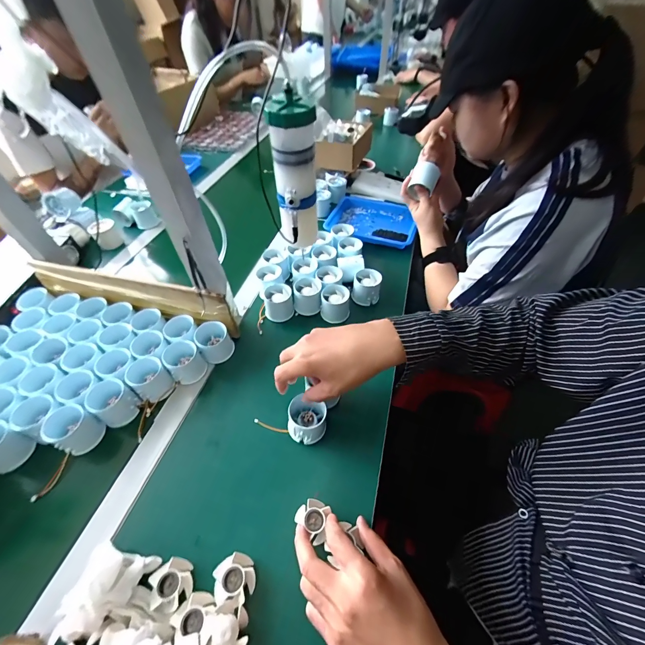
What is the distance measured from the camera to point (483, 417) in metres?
0.80

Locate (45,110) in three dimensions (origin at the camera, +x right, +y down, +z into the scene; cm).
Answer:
(-34.2, -26.2, 37.3)

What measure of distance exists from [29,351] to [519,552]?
0.80 meters

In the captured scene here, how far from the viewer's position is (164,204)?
0.38m

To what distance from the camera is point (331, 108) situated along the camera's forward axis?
2283 millimetres

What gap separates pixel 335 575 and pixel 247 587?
10.7 cm

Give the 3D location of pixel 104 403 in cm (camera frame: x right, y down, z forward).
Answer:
(-32.5, 12.1, 45.0)

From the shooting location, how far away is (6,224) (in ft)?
1.66

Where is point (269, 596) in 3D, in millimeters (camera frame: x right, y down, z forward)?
(-58, 301, 332)

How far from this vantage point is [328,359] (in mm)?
340

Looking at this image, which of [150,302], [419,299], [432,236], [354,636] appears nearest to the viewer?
[354,636]

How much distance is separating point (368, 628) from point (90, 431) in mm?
429

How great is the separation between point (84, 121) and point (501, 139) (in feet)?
2.08

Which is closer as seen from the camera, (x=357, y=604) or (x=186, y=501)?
(x=357, y=604)

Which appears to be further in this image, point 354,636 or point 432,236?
point 432,236

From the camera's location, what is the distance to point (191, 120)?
0.34 m

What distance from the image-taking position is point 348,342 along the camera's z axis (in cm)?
34.4

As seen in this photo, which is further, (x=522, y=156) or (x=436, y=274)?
(x=436, y=274)

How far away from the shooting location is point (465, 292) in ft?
1.83

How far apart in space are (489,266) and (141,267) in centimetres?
83.9

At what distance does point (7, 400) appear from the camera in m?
0.45

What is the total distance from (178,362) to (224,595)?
310mm

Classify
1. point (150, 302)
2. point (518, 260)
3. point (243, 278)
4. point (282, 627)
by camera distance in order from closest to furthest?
point (282, 627), point (518, 260), point (150, 302), point (243, 278)
